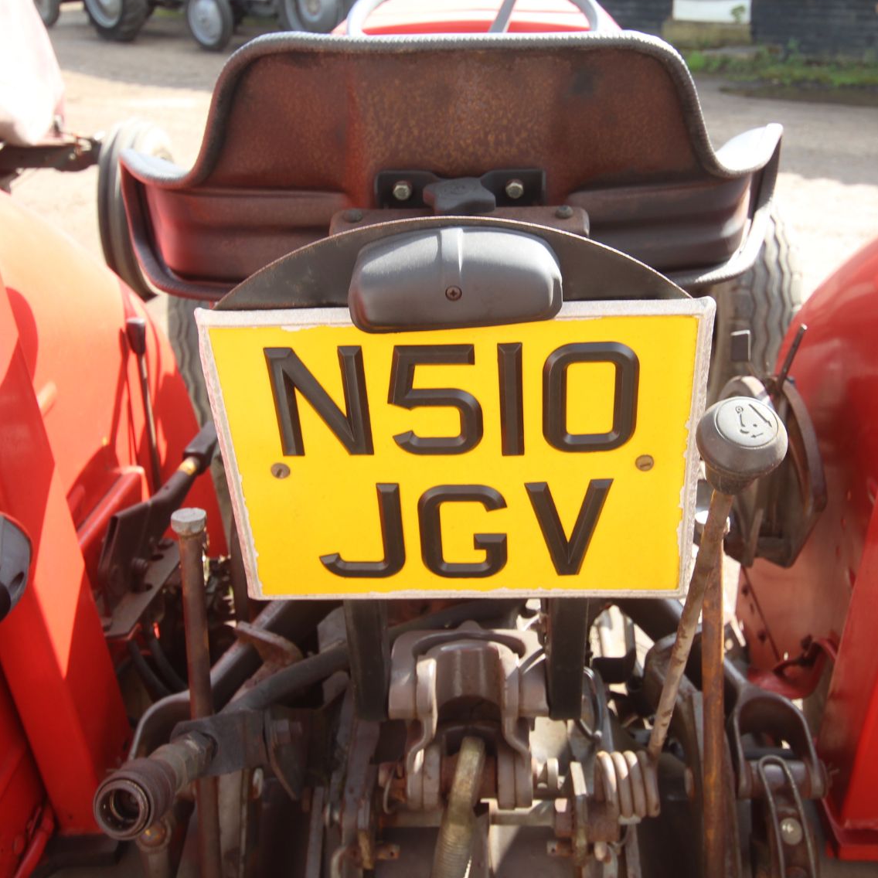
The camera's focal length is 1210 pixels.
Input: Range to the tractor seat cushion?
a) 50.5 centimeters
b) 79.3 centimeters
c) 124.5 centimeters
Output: b
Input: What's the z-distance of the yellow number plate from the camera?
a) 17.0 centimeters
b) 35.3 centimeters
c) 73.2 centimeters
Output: c
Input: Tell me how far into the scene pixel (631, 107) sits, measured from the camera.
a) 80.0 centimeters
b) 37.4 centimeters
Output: a
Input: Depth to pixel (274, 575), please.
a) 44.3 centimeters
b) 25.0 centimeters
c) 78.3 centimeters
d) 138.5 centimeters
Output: c
